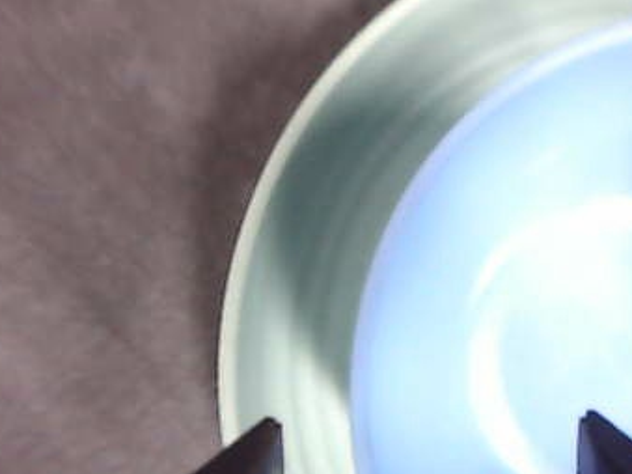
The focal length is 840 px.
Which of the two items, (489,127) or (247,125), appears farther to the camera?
(247,125)

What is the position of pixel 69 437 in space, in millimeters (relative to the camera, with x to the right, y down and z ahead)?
(-54, 44, 197)

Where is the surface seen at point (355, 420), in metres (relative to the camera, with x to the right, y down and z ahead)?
(0.007, 0.031, 0.142)

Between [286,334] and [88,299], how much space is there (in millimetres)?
47

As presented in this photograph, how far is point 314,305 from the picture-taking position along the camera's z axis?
189 mm

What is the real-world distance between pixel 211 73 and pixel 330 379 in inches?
2.98

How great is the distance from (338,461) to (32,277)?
0.079 metres

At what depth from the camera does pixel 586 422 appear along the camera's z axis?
0.114m

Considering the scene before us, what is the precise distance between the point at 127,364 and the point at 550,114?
109 mm

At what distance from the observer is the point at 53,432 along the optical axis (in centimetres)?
19.7

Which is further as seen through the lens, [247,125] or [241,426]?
[247,125]

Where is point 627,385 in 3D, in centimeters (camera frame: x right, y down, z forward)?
(7.6, 3.6, 19.9)

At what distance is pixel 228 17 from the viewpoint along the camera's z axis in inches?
7.96

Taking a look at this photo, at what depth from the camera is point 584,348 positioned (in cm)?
19.9

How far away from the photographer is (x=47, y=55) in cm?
20.0

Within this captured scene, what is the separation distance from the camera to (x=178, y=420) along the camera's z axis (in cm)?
19.8

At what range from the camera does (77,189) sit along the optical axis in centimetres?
19.9

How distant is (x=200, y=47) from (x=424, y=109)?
5.4cm

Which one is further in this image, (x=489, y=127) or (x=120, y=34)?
(x=120, y=34)

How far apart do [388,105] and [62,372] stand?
0.093 m

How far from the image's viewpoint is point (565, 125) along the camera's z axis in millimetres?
180
